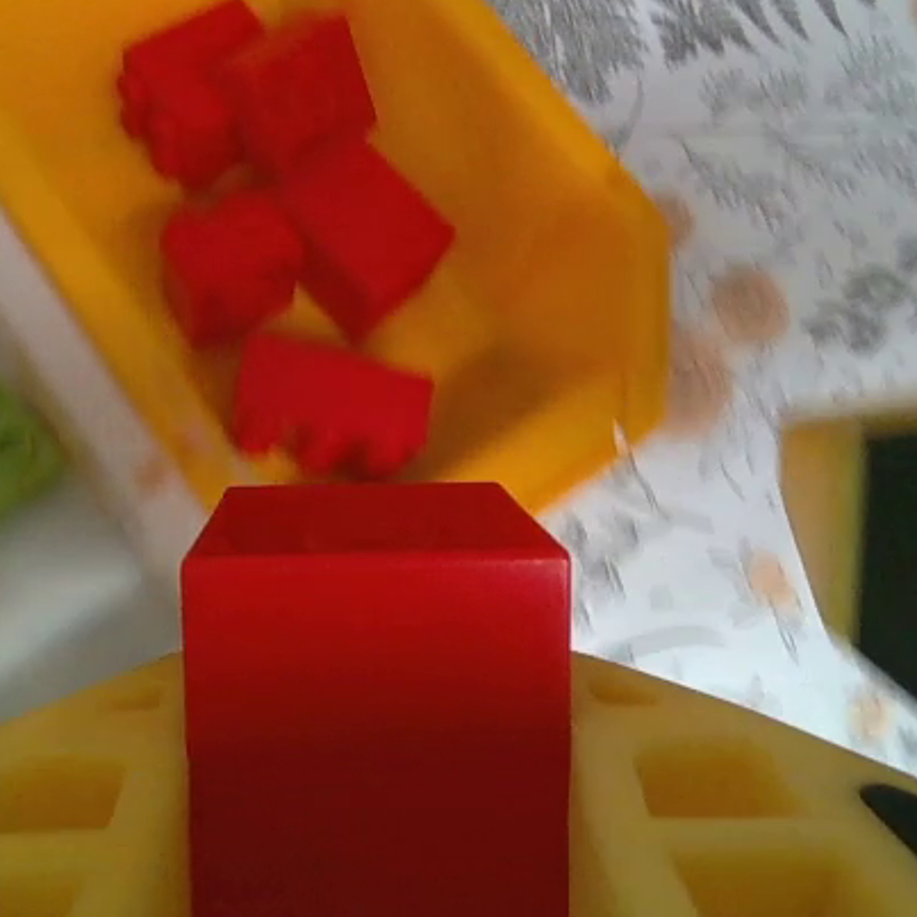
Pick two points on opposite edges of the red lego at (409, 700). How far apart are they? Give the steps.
True span ≈ 3.0 cm
Endpoints: (185, 700), (569, 700)
Span in pixels = 569 - 185 = 384 px
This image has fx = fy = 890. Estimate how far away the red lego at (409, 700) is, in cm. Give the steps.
Distance from the camera = focal length · true span / span in pixels = 890 · 3.0 / 384 = 7.0 cm
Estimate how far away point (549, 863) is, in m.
0.068
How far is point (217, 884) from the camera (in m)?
0.068
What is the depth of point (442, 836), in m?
0.071
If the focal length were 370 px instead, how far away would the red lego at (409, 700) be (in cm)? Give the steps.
Distance from the camera = focal length · true span / span in pixels = 370 · 3.0 / 384 = 2.9 cm
